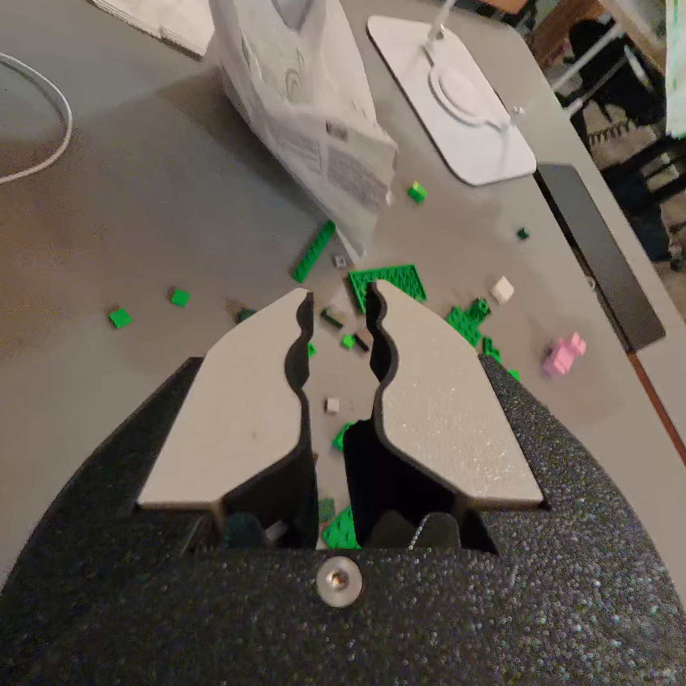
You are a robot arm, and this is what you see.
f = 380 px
<question>which of the point at column 630, row 114 and the point at column 451, row 261 does the camera see from farther away</question>
<answer>the point at column 630, row 114</answer>
<question>what depth is the point at column 326, row 638 at</question>
<answer>4.7 cm</answer>
<question>What's the length of the vector from the point at column 189, row 432 to the point at column 326, row 638?</question>
<answer>4.4 cm</answer>
<question>Is the point at column 592, row 450 farther from the camera than the point at column 189, row 432?</question>
<answer>yes</answer>
<question>Find the distance between the point at column 8, row 537 and the camera.</question>
<answer>16.3 cm</answer>
<question>What's the depth of the point at column 652, row 45 in this frame?</question>
<answer>29.7 cm</answer>
<question>If you measured straight from the point at column 630, row 114 to the point at column 652, row 45 with a ruler, what would you get?</question>
<answer>191.4 cm</answer>
